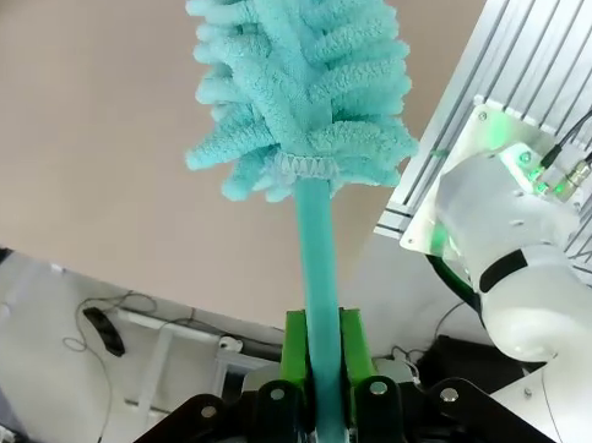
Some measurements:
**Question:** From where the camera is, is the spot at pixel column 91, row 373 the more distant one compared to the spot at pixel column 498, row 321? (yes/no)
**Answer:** Yes.

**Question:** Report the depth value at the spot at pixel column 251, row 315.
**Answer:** 557 mm.

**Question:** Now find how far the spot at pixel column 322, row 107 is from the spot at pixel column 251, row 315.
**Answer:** 476 mm.

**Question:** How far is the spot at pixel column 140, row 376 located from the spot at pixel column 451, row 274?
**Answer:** 2190 mm.

